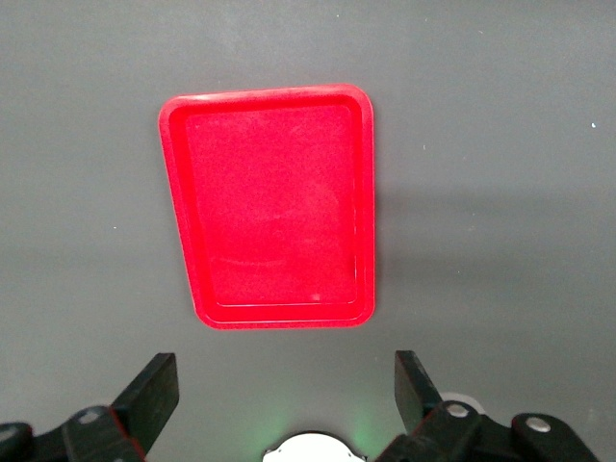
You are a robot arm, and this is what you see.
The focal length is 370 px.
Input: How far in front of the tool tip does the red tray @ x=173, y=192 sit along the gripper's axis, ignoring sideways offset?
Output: 0.337m.
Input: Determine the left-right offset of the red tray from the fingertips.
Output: Left: 0.172m.
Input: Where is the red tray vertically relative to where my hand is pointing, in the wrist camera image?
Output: Up: 0.089m.
